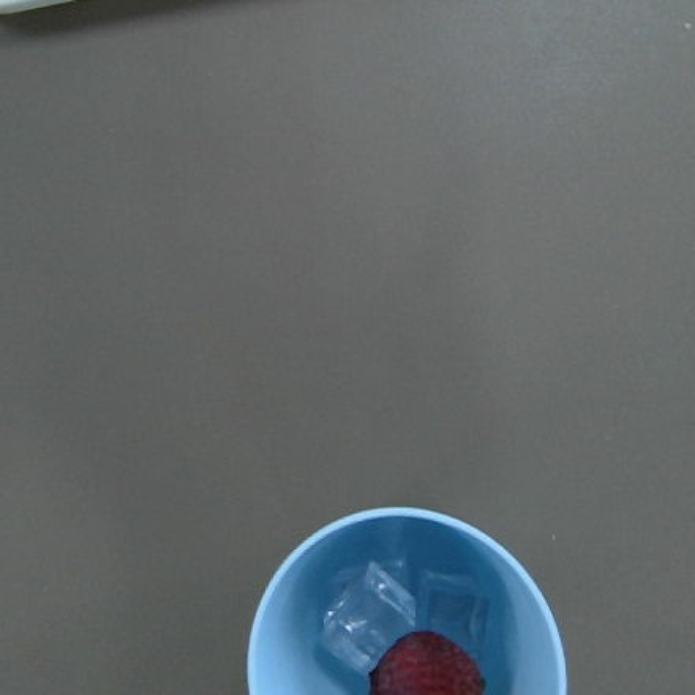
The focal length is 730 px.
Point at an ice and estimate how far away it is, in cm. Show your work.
Location: (371, 612)
Endpoints: (332, 654), (401, 585)
Size in the image = √((401 − 332)² + (654 − 585)²) = 98 px
Real size ≈ 3.1 cm
Distance from the camera = focal length × real size ÷ size in the image = 730 × 3.1 ÷ 98 = 23.1 cm
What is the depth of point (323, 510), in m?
0.266
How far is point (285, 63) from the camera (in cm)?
29.1
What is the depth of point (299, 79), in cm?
29.0
